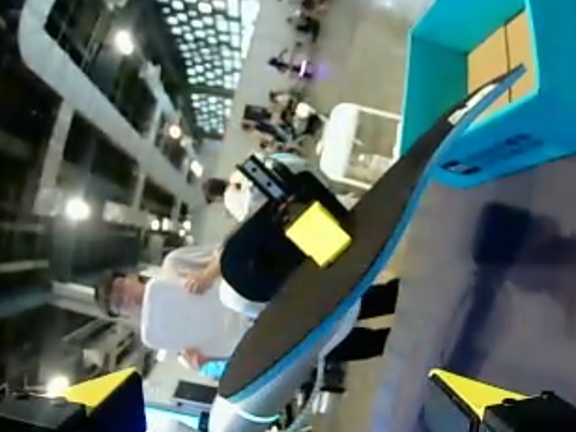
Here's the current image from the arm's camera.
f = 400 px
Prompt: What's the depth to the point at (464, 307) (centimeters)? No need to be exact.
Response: 60

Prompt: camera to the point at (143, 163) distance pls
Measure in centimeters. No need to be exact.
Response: 765

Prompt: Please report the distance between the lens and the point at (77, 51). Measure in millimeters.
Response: 5449

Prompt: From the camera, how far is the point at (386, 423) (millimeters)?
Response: 769

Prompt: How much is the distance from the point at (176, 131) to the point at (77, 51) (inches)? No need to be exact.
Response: 108

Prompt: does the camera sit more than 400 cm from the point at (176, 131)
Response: Yes.

